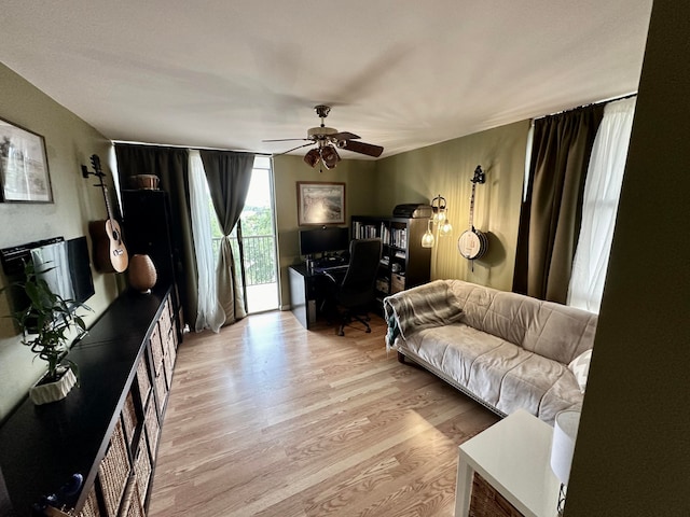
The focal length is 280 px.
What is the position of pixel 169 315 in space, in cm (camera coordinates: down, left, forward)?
(57, 177, 285)

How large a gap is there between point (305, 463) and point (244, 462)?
384 millimetres

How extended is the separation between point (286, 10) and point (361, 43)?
0.37 meters

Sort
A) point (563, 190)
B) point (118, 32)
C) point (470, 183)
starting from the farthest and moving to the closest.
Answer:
1. point (470, 183)
2. point (563, 190)
3. point (118, 32)

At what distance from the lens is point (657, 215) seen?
1.36 feet

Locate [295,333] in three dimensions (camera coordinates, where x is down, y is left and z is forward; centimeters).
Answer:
(92, 60, 347)

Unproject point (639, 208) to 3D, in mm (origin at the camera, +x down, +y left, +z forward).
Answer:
(-77, -452, 432)

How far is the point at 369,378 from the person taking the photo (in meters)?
2.56

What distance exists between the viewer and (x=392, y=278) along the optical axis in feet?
12.2

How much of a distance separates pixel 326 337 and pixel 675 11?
3308 millimetres

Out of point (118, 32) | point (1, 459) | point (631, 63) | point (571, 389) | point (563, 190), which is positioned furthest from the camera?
point (563, 190)

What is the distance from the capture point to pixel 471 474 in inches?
49.5

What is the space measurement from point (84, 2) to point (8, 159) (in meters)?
0.84

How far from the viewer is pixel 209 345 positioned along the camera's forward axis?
320cm

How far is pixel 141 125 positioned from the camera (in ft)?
7.86

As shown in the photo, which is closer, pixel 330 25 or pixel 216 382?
pixel 330 25

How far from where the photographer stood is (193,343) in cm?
325

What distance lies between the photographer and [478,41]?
4.11 feet

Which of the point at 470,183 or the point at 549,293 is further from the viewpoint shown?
the point at 470,183

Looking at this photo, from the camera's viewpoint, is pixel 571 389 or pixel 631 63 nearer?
pixel 631 63

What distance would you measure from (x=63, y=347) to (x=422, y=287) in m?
2.67

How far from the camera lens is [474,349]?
2.21m

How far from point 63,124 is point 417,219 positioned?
3.10 metres
